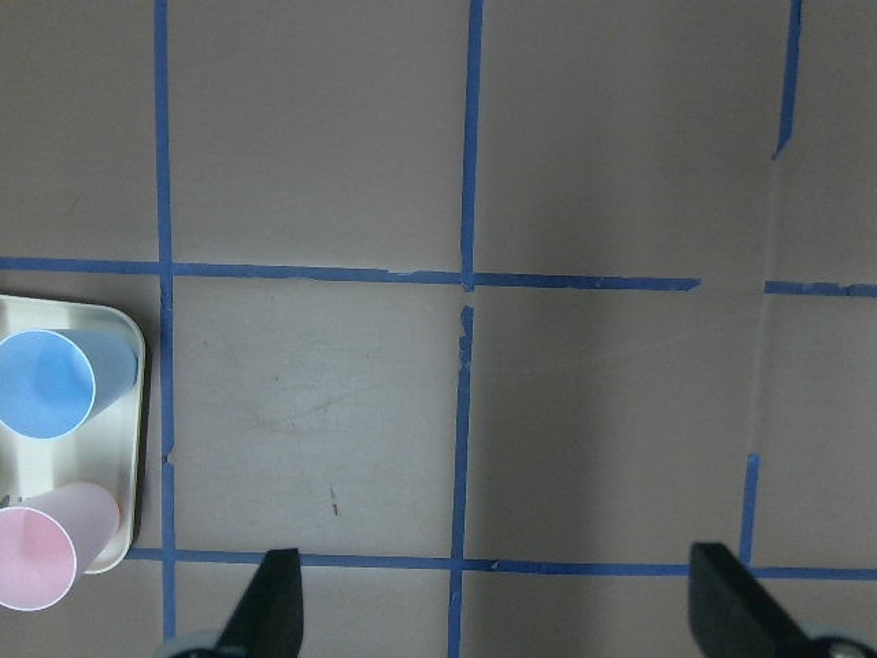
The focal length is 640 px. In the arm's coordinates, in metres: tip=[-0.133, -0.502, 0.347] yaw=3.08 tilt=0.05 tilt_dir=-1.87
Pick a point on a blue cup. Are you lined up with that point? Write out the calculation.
Blue cup: pixel (48, 385)
Going straight down, the gripper lands at: (456, 372)
Gap right in the image ≈ -0.310 m
Gap up in the image ≈ 0.000 m
Image right, in the arm's axes = (cos(yaw), sin(yaw)) = (cos(3.08), sin(3.08)) = (-0.998, 0.062)
Image up, in the arm's axes = (-sin(yaw), cos(yaw)) = (-0.062, -0.998)
Move = gap right · image right + gap up · image up = -0.310 · (-0.998, 0.062) + 0.000 · (-0.062, -0.998) = (0.309, -0.019) m
Target = tip + move = (-0.133, -0.502) + (0.309, -0.019) = (0.176, -0.521) m
Distance to move = √(0.309² + (-0.019)²) = 0.310 m
Lined up (within 0.02 m)? 0.310 ≥ 0.02, so no
